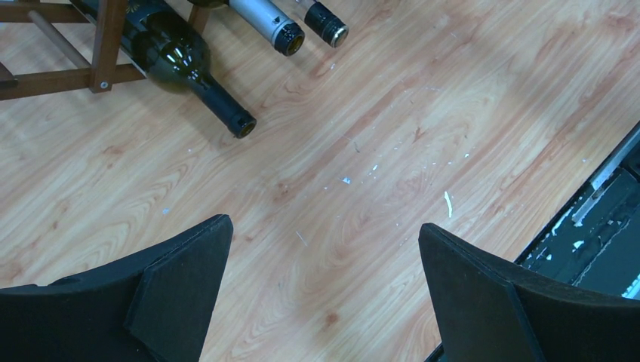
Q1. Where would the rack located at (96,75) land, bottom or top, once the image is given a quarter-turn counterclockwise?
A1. bottom

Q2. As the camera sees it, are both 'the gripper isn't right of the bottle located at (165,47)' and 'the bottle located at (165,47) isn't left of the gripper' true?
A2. no

